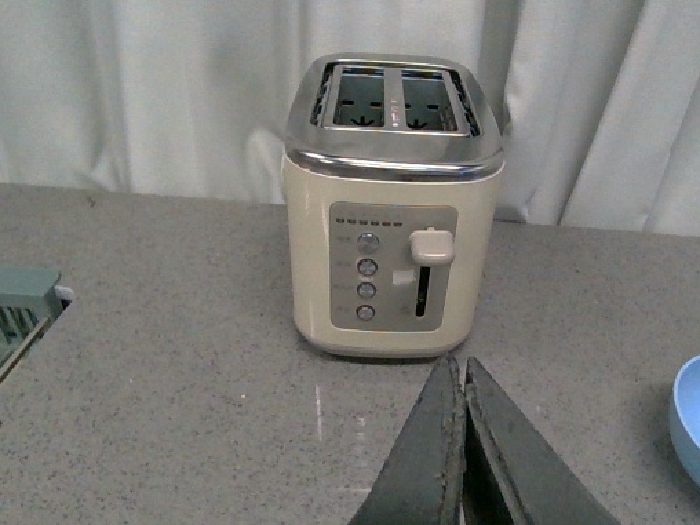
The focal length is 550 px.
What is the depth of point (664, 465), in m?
0.393
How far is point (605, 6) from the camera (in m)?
0.524
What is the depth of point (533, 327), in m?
0.509
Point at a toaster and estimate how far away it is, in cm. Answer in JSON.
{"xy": [392, 166], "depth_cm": 34.5}
